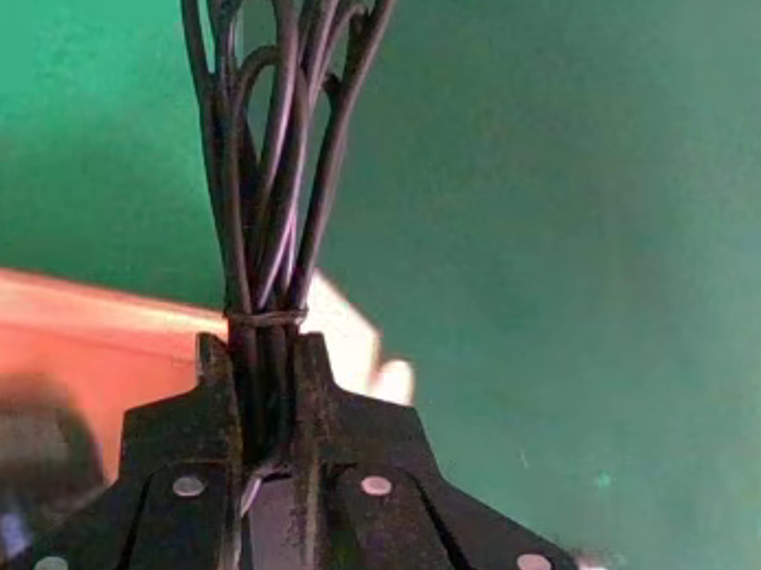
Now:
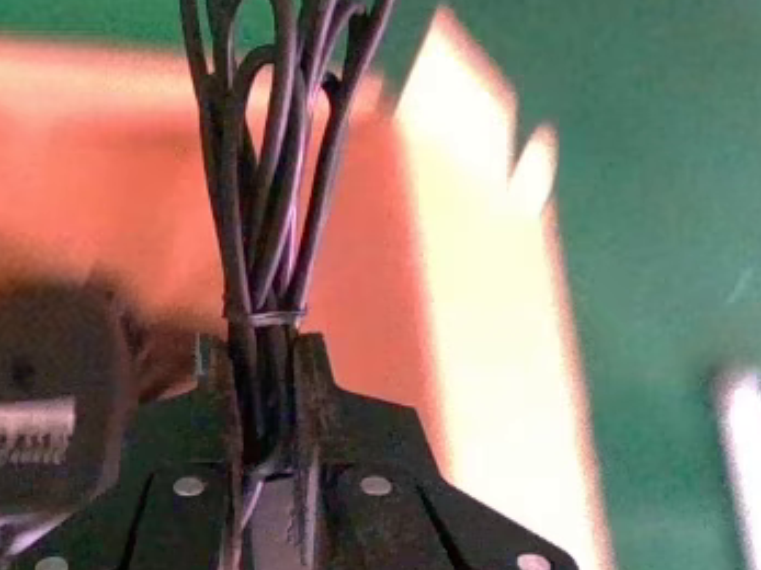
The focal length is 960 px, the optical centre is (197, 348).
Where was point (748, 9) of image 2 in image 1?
[602, 269]
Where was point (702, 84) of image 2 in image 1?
[553, 330]
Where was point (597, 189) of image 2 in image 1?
[448, 413]
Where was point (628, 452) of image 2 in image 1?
out of view
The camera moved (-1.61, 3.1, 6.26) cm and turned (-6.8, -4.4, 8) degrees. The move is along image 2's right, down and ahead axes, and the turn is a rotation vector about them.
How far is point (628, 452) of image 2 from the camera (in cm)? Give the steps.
Same point in image 1: out of view, so can't triangulate
Estimated depth ≈ 47.7 cm
